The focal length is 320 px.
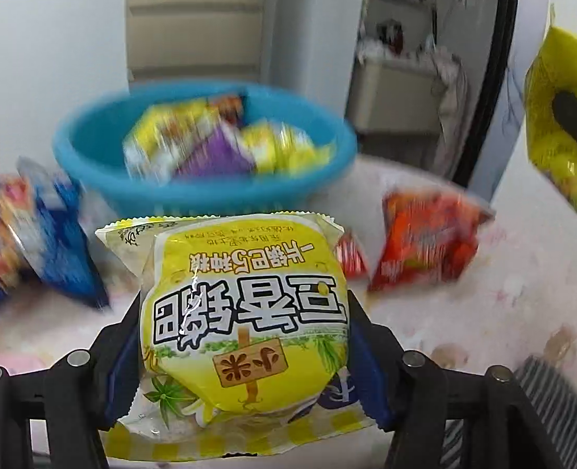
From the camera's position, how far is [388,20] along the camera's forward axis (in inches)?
64.39

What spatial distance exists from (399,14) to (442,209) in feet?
6.645

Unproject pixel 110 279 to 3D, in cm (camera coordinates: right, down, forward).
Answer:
(-15.8, 4.3, 25.4)

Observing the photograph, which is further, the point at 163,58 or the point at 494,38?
the point at 494,38

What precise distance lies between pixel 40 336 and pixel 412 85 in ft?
6.024

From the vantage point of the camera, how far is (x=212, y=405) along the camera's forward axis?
0.068 metres

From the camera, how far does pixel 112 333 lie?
79 millimetres

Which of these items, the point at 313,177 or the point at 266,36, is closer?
the point at 313,177

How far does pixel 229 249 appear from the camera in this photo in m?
0.095

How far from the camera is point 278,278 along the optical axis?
0.302ft

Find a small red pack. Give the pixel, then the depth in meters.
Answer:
(351,261), 0.289 meters

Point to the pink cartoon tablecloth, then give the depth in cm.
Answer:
(481, 313), 28.8 cm

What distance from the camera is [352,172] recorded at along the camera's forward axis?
493 mm

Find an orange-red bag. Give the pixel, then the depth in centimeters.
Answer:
[429,245], 27.0 centimeters

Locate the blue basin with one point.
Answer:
(205,183)

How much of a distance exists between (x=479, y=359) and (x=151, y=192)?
0.311 metres

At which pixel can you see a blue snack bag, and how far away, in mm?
(33,245), 176 mm

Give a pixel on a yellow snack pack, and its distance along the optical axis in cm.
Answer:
[244,308], 8.3 cm

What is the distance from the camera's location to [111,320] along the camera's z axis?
0.222 m

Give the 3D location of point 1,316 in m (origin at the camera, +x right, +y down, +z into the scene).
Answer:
(-0.240, 0.078, 0.186)

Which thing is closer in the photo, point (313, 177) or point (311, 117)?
point (313, 177)

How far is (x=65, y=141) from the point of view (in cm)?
25.0

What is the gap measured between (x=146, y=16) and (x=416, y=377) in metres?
1.215
